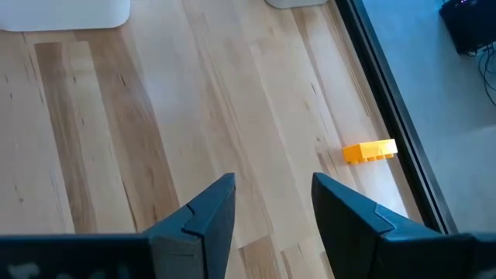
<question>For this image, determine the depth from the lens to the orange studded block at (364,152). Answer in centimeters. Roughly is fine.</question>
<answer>32 cm</answer>
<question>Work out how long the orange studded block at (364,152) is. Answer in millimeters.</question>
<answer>72 mm</answer>
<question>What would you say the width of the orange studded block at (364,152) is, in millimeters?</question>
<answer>25 mm</answer>
